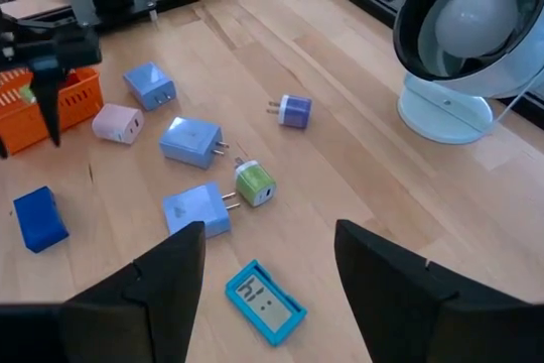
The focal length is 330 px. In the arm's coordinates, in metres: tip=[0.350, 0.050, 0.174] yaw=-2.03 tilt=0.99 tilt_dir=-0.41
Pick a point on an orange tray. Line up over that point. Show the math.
Orange tray: pixel (16, 116)
Where the gripper would land: (272, 336)
Offset right in the image ≈ -0.266 m
Offset up in the image ≈ 0.211 m
Image right, in the arm's axes = (cos(yaw), sin(yaw)) = (cos(-2.03), sin(-2.03)) = (-0.443, -0.896)
Image up, in the arm's axes = (-sin(yaw), cos(yaw)) = (0.896, -0.443)
Move = offset right × image right + offset up × image up = -0.266 × (-0.443, -0.896) + 0.211 × (0.896, -0.443) = (0.307, 0.145) m
Goal = tip + move = (0.350, 0.050) + (0.307, 0.145) = (0.657, 0.195) m
Length of the move = √(0.307² + 0.145²) = 0.340 m
Already lined up (within 0.02 m)? 0.340 ≥ 0.02, so no
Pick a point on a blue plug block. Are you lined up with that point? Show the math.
Blue plug block: pixel (150, 85)
Where the gripper would land: (272, 336)
Offset right in the image ≈ -0.138 m
Offset up in the image ≈ 0.286 m
Image right, in the arm's axes = (cos(yaw), sin(yaw)) = (cos(-2.03), sin(-2.03)) = (-0.443, -0.896)
Image up, in the arm's axes = (-sin(yaw), cos(yaw)) = (0.896, -0.443)
Move = offset right × image right + offset up × image up = -0.138 × (-0.443, -0.896) + 0.286 × (0.896, -0.443) = (0.317, -0.003) m
Goal = tip + move = (0.350, 0.050) + (0.317, -0.003) = (0.667, 0.047) m
Length of the move = √(0.317² + (-0.003)²) = 0.317 m
Lined up (within 0.02 m)? 0.317 ≥ 0.02, so no
